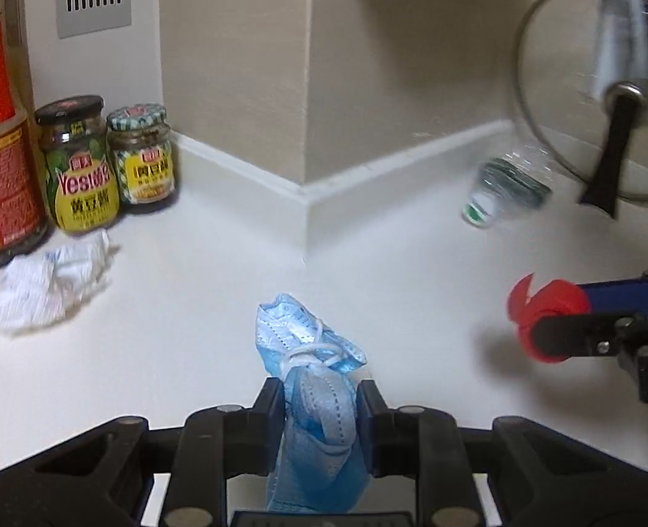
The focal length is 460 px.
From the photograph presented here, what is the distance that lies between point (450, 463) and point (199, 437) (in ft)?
0.164

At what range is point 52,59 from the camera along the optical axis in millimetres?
341

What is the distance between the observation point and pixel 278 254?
1.210 ft

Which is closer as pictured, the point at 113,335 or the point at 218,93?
the point at 113,335

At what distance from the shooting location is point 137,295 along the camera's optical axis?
317 mm

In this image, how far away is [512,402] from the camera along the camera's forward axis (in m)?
0.252

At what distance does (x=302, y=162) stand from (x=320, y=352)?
0.213 m

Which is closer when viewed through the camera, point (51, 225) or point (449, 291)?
point (449, 291)

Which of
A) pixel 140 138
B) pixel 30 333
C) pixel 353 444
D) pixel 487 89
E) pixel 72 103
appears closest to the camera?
pixel 353 444

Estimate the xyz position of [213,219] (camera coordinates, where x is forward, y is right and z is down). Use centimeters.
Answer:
(41.3, -10.2, -4.1)

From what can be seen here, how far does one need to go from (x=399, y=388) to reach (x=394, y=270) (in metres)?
0.123

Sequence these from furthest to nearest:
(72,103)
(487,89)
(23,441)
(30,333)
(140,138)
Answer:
1. (487,89)
2. (140,138)
3. (72,103)
4. (30,333)
5. (23,441)

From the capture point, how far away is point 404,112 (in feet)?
1.335

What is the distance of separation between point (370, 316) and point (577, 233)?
11.39 inches

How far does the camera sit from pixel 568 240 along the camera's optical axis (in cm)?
42.9

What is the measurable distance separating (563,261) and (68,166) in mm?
457

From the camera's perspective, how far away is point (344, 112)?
1.136 feet

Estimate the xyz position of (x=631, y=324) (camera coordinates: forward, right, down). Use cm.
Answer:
(13.3, 10.8, 2.1)

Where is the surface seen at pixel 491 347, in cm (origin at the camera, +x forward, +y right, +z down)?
(29.3, 11.4, 5.7)

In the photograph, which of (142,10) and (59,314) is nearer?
(59,314)

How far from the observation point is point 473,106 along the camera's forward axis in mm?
511

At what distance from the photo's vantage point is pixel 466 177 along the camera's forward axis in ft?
1.729

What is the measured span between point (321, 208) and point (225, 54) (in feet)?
0.515
